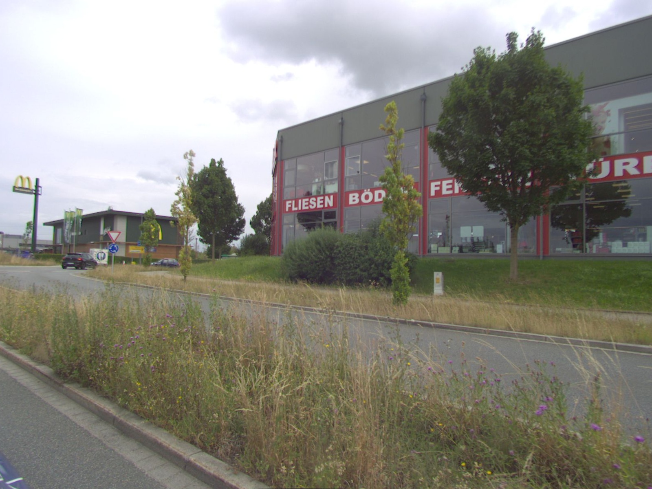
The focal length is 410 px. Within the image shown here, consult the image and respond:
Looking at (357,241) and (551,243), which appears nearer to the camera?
(357,241)

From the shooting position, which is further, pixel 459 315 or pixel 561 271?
pixel 561 271

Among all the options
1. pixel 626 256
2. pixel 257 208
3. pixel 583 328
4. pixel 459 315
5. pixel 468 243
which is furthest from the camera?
pixel 257 208

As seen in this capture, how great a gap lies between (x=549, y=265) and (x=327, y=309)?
12400 millimetres

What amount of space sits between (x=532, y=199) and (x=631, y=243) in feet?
30.9

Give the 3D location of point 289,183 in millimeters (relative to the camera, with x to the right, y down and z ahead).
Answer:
(-3250, -5179, 35728)

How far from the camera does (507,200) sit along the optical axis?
51.3 feet

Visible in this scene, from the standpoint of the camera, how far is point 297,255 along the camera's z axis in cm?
2028

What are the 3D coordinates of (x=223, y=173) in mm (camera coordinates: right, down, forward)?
(-7758, -5205, 30159)

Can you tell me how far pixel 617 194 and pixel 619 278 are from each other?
11006 mm

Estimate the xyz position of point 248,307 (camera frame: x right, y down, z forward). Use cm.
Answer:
(-227, 177, 1175)

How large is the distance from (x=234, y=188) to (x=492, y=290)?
21.6m

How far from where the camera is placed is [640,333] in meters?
7.39

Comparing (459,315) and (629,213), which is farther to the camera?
(629,213)

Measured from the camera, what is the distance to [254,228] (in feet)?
162

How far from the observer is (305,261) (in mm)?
19696

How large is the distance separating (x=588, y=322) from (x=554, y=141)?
8575 millimetres

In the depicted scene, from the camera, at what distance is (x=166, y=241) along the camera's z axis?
77013mm

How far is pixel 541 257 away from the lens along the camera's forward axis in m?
21.4

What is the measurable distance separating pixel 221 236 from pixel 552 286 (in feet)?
109

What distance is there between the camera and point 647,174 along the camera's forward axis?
18.9m

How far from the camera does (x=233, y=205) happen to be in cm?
2973

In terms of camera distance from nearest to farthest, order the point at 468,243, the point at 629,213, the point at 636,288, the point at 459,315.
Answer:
the point at 459,315
the point at 636,288
the point at 468,243
the point at 629,213
